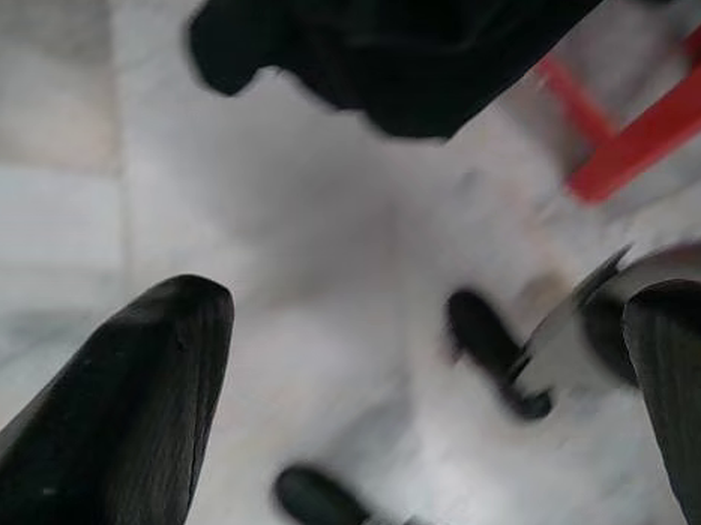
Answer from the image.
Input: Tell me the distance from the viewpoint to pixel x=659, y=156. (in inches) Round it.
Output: Its depth is about 28 in.
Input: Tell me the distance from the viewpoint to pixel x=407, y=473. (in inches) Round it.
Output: Its depth is about 27 in.
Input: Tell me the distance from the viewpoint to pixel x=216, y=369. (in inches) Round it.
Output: Its depth is about 4 in.
